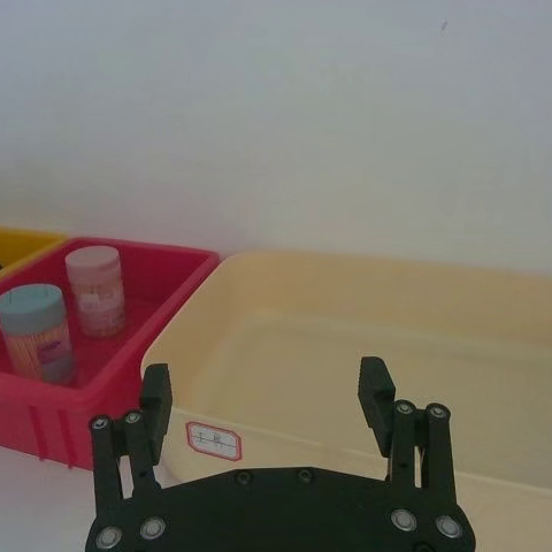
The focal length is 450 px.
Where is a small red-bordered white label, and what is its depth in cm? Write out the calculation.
Pixel: (212, 437)
Edges: (185, 434), (242, 448)
Apparent size = √((242 − 185)² + (448 − 434)²) = 59 px
Real size ≈ 3.3 cm
Depth = focal length × real size ÷ apparent size = 450 × 3.3 ÷ 59 = 25.2 cm
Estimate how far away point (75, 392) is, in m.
0.28
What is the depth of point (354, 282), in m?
0.44
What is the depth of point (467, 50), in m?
0.35
